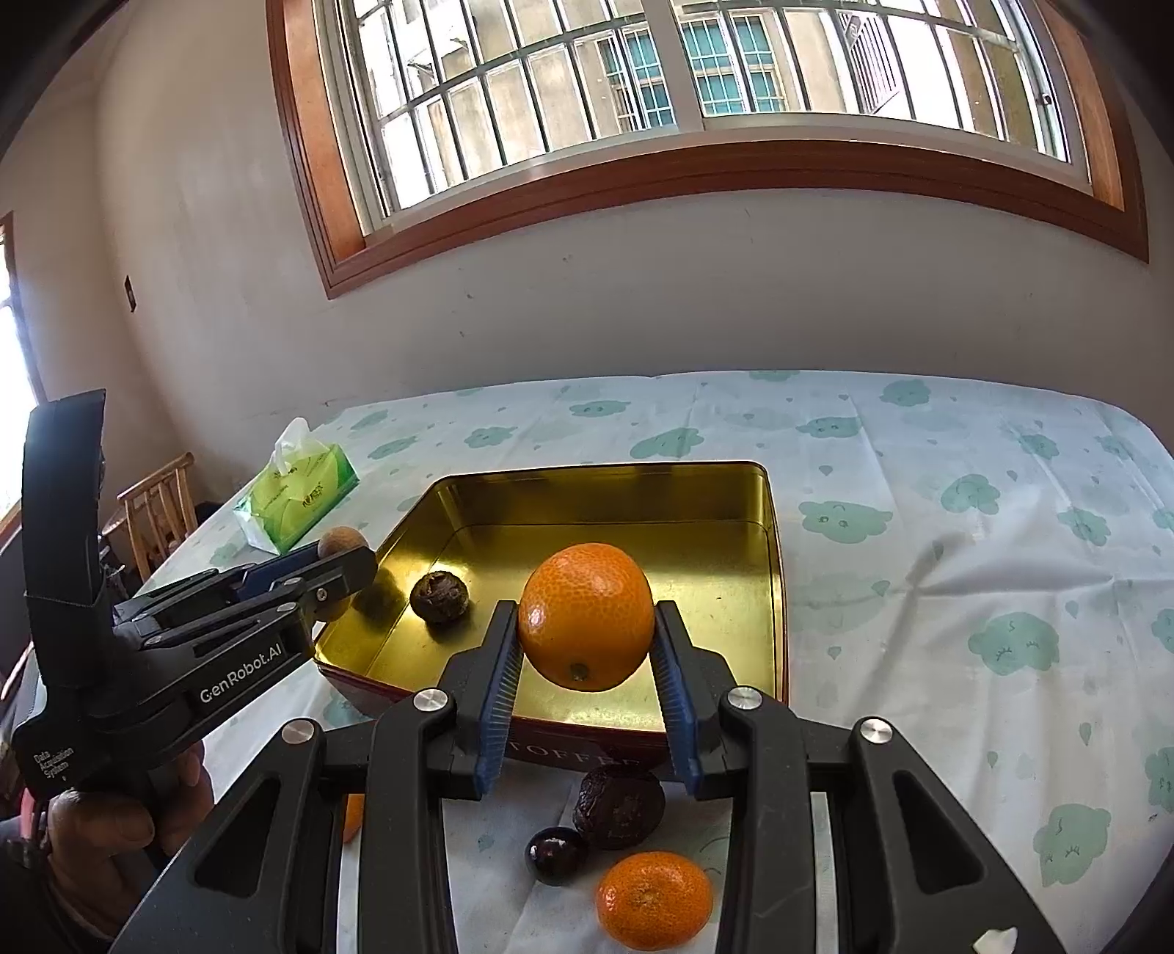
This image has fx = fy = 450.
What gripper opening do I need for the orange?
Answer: Approx. 3.5 centimeters
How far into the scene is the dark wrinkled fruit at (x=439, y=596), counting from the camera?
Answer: Approx. 26.5 centimeters
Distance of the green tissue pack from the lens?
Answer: Approx. 40.1 centimeters
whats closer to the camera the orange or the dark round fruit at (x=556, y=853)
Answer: The orange
